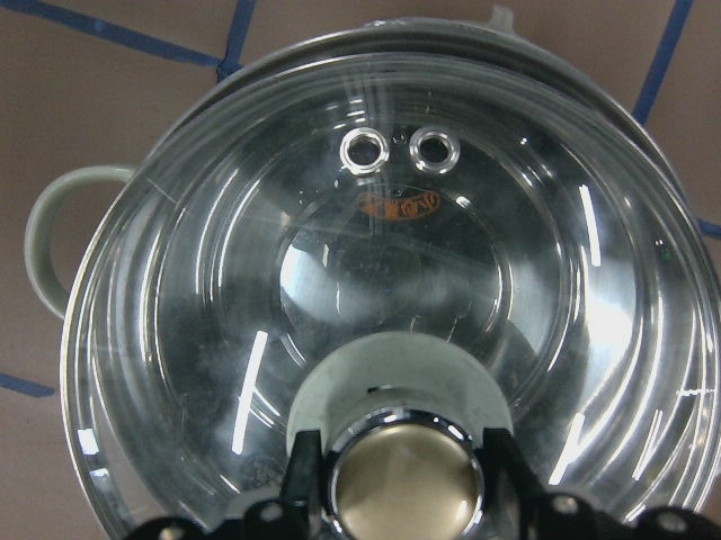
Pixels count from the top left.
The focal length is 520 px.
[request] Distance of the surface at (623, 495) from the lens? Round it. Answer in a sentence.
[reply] The estimated depth of the surface at (623, 495) from the camera is 8 in.
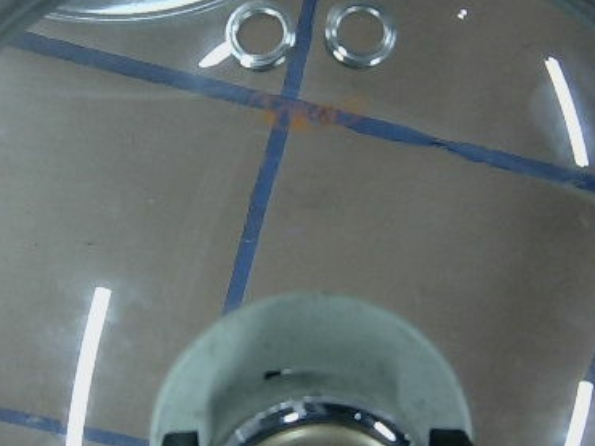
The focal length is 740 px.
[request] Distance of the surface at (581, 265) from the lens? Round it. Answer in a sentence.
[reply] The estimated depth of the surface at (581, 265) from the camera is 18 in.
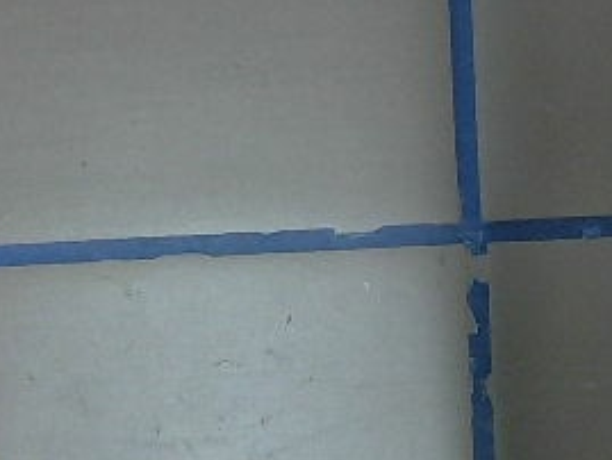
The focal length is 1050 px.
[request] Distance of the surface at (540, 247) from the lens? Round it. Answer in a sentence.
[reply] The estimated depth of the surface at (540, 247) from the camera is 19 in.
